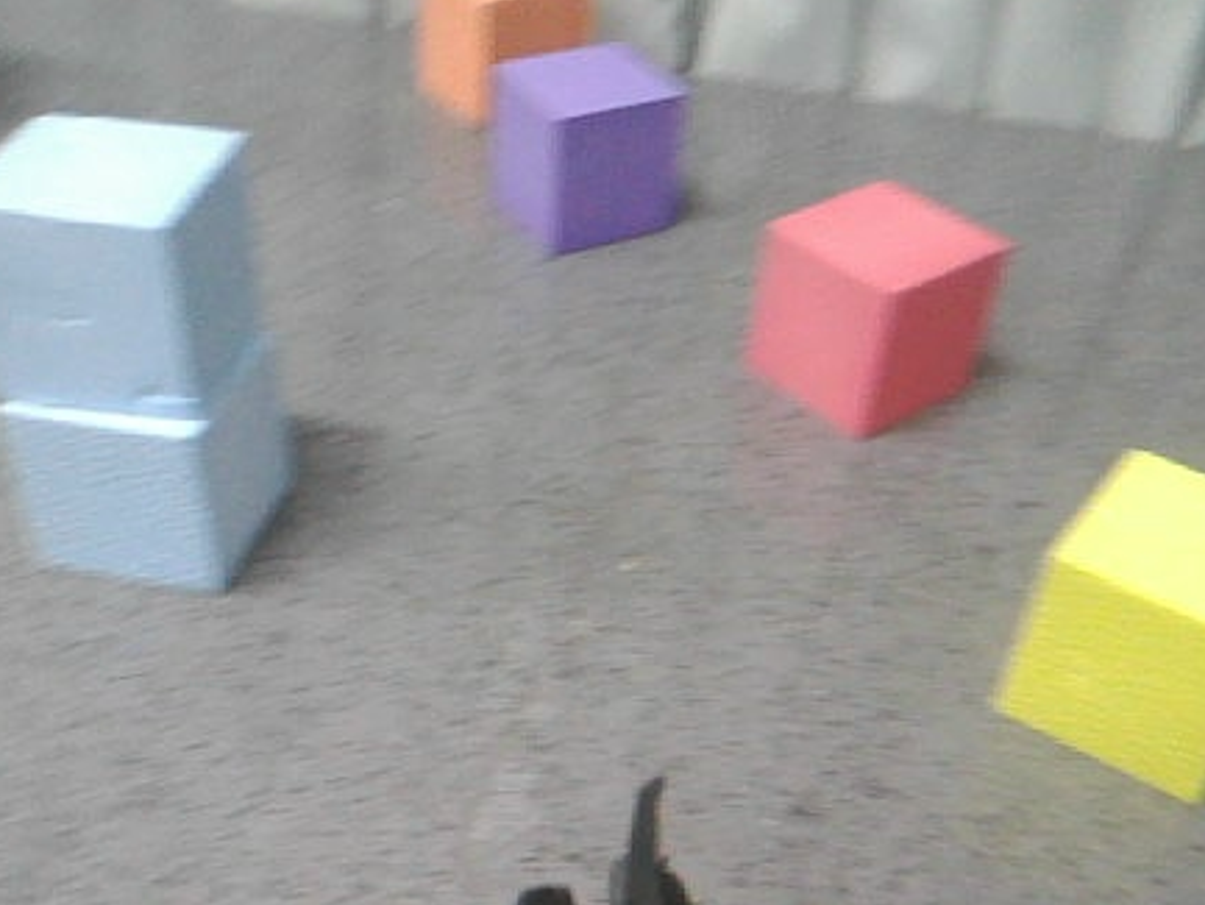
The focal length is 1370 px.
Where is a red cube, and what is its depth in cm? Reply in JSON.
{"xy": [875, 296], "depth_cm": 46.2}
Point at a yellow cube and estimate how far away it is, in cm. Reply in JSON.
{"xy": [1184, 580], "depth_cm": 35.3}
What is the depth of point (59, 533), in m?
0.419
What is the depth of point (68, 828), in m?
0.356
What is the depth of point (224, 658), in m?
0.404
